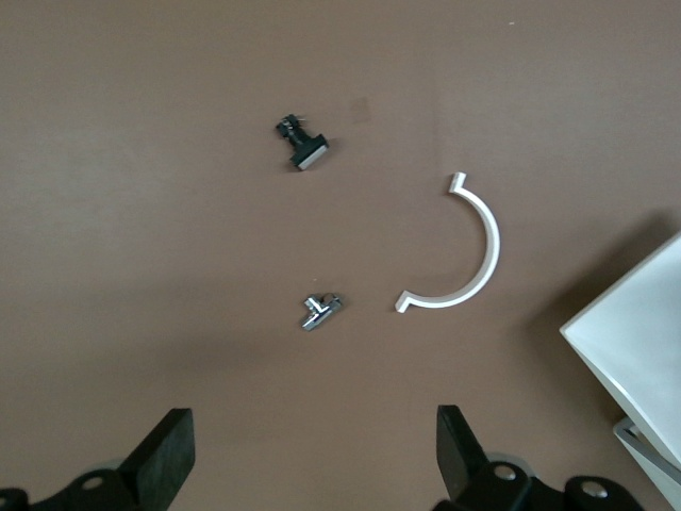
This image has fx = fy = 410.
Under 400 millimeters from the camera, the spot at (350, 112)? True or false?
False
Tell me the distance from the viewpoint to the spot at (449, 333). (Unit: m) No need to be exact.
0.56 meters
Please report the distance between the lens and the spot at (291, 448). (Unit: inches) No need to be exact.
23 inches
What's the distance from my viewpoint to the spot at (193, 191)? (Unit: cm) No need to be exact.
53 centimeters
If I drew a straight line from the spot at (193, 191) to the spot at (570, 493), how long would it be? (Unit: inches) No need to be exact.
20 inches
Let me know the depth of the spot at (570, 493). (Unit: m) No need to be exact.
0.10 meters
